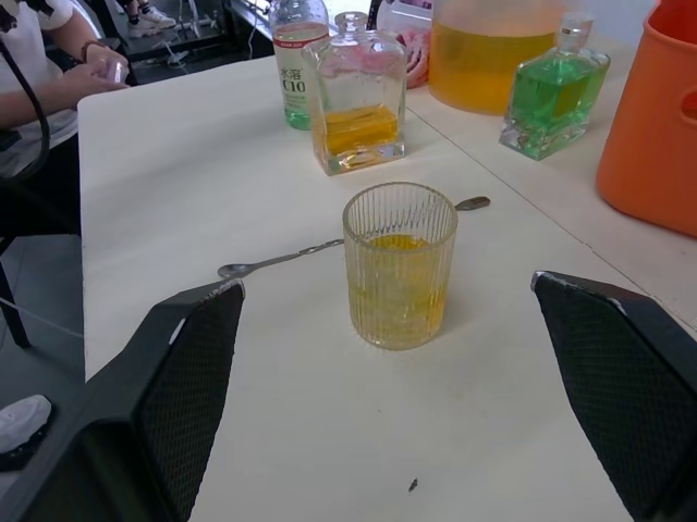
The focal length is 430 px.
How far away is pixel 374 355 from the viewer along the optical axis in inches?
11.68

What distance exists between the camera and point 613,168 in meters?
0.37

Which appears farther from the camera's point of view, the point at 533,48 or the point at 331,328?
the point at 533,48

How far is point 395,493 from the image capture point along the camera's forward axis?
0.23 meters

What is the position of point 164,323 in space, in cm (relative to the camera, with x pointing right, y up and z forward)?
(-3.0, -1.0, 7.0)

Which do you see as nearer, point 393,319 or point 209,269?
point 393,319

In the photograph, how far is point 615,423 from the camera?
7.4cm

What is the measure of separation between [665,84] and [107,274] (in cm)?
45.7

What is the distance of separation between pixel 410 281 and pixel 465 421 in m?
0.09

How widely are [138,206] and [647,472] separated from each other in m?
0.45

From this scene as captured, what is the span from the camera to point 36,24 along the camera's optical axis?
865 mm

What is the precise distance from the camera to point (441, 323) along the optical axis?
1.028 feet

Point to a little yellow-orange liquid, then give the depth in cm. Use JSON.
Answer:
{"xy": [396, 286], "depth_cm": 26.0}

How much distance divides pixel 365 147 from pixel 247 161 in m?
0.13

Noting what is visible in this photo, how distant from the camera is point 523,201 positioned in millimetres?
411

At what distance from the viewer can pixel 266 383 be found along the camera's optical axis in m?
0.28

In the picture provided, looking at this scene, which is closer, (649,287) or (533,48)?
(649,287)

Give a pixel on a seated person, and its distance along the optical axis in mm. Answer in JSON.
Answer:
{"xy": [48, 65], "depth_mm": 893}

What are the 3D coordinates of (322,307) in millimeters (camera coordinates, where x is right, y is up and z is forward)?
(-18, -37, 329)
